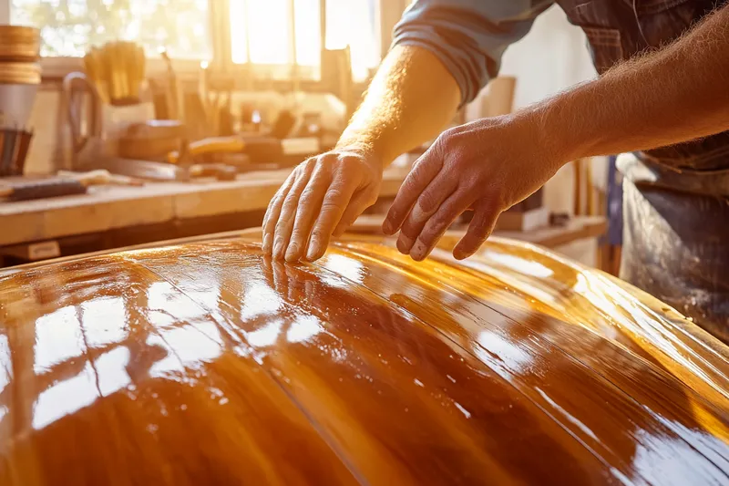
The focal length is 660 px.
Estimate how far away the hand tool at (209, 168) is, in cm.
260.0
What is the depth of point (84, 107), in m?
2.902
